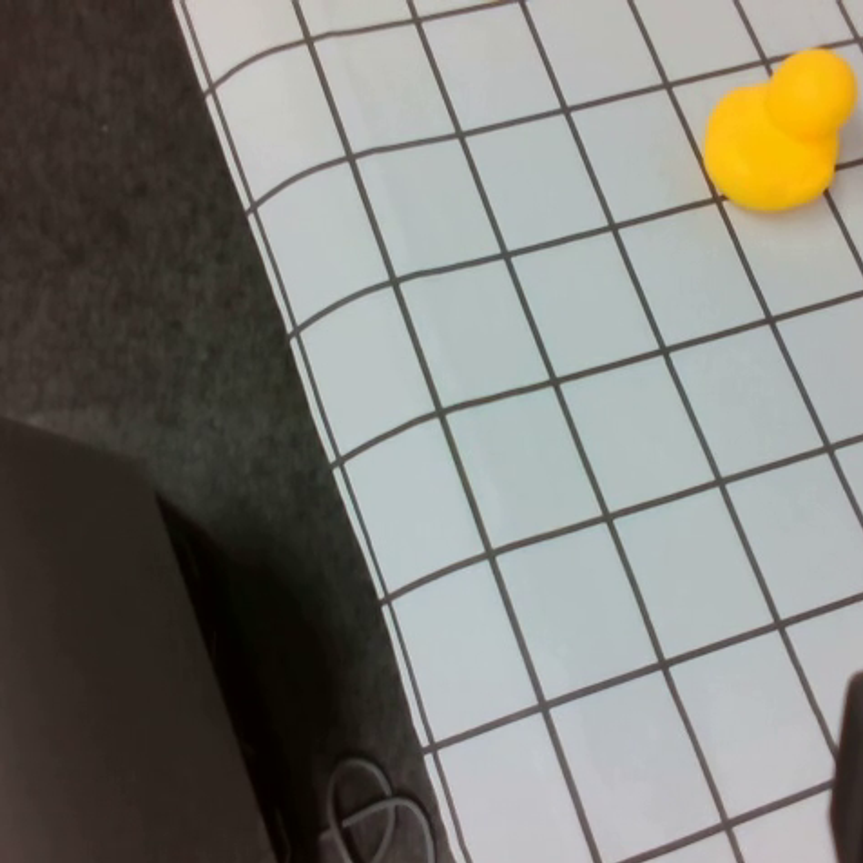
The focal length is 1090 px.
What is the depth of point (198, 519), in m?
1.18
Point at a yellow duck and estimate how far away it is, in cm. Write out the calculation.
Location: (782, 135)
Edge pixels: (715, 108), (838, 144)
Apparent size = √((838 − 715)² + (144 − 108)²) = 128 px
True size ≈ 4.4 cm
Depth = focal length × true size ÷ apparent size = 1090 × 4.4 ÷ 128 = 37.5 cm
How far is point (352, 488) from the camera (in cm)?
34.9
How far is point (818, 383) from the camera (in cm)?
37.8
